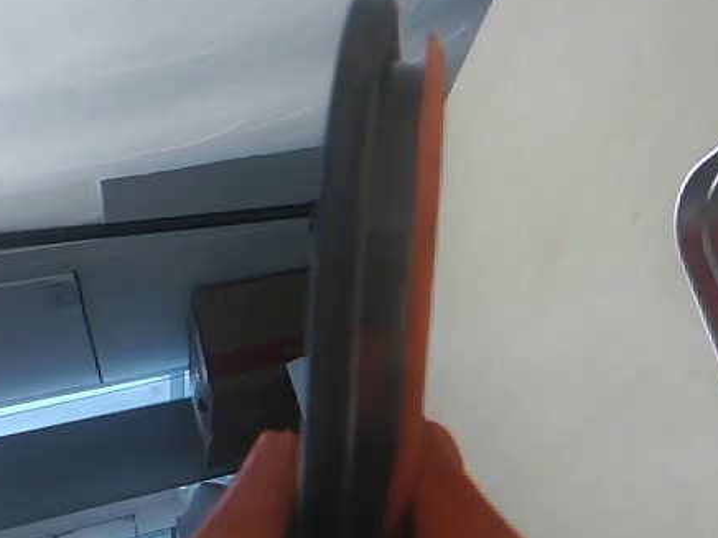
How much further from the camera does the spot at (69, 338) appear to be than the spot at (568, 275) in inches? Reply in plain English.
About 50.1 inches further away.
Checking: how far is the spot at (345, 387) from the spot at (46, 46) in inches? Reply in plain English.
I get 25.1 inches.
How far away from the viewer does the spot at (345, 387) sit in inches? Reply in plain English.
I'd estimate 3.1 inches.
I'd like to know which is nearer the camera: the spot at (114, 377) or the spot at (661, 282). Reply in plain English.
I'd say the spot at (661, 282).
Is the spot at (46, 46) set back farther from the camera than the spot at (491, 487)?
nope
